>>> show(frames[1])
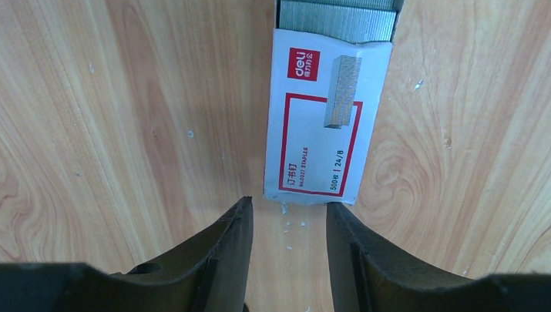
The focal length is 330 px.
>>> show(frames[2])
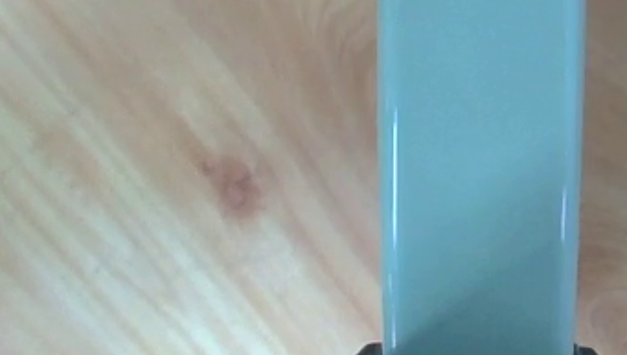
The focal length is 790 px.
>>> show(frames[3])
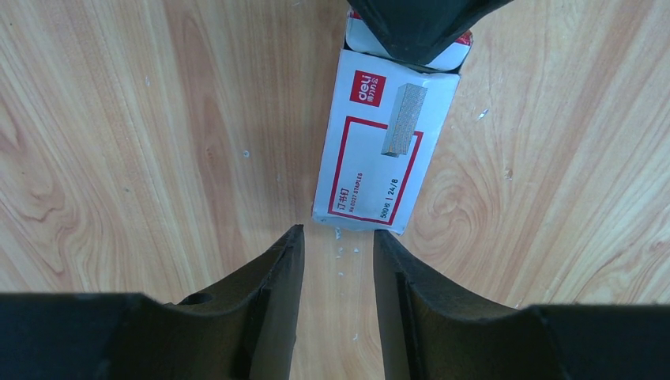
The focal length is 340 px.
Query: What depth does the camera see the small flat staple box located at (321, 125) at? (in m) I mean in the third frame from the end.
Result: About 0.120 m.
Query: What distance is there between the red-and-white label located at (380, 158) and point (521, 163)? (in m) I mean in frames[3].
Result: approx 0.056 m
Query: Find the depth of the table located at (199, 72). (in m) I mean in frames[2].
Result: Its depth is about 0.199 m.
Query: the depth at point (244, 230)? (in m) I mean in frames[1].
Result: 0.115 m.
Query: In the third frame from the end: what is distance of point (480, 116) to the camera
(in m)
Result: It's about 0.122 m away.
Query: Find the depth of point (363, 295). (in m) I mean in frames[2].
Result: Depth: 0.195 m.
